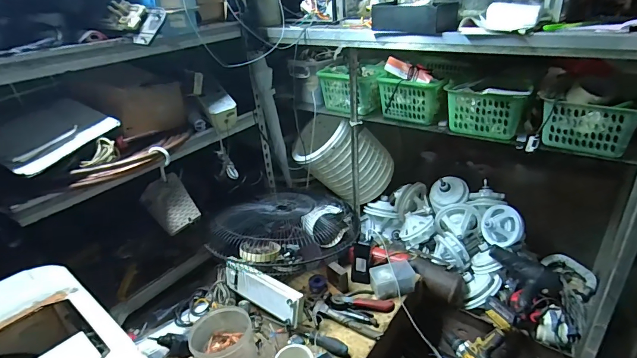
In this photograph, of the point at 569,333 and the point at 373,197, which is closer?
the point at 569,333

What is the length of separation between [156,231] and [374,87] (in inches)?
32.67

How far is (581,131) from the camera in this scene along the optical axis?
0.838 metres

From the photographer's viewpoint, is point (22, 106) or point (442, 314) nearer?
point (22, 106)

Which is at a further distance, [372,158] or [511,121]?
[372,158]

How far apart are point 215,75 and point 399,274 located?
84.7 cm

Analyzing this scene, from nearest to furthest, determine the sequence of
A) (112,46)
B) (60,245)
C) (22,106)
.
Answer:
1. (112,46)
2. (22,106)
3. (60,245)

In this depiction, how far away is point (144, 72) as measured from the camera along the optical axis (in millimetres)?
1033

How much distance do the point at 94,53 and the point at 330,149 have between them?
0.739 meters

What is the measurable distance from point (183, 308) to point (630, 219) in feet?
3.816

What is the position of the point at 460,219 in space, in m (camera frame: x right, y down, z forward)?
(0.520, 0.147, 1.341)

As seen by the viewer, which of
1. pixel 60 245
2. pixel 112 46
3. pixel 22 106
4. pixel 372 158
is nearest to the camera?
pixel 112 46

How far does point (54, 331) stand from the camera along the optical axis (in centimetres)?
63.3

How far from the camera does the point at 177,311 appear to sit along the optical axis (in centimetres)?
109.8

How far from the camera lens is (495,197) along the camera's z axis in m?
1.322

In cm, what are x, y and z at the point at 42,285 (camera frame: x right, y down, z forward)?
(-46.5, 18.0, 65.5)

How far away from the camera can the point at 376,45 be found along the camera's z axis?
99.9cm

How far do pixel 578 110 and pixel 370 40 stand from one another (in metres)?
0.533

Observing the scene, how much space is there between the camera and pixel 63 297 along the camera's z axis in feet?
2.069

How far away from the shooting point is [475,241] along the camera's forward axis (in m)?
1.334

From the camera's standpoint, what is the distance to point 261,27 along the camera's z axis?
4.018ft

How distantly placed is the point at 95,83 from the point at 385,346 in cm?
119.2

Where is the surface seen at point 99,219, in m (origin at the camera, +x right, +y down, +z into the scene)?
(-0.679, 0.124, 1.194)
